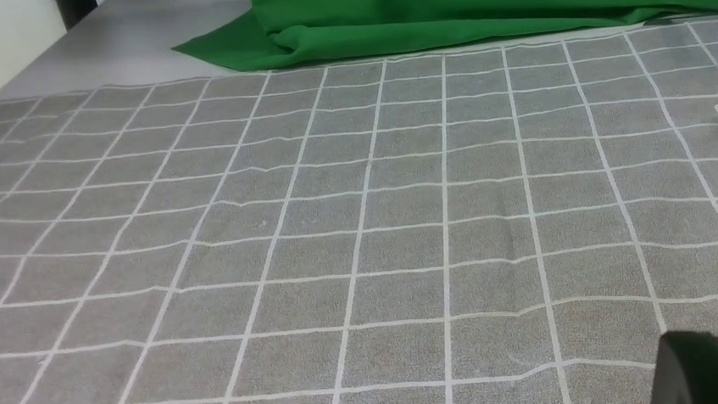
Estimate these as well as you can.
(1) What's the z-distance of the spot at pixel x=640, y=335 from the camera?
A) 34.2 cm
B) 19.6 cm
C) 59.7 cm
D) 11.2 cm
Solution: A)
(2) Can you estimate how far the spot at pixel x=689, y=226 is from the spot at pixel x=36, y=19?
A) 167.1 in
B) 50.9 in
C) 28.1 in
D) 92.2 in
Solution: B)
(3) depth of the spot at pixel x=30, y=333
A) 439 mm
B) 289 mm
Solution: A)
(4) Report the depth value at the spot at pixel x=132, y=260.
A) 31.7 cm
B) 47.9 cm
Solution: B)
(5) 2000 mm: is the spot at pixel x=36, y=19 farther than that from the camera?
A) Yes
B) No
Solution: B)
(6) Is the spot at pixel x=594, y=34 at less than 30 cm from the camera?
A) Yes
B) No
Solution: B)
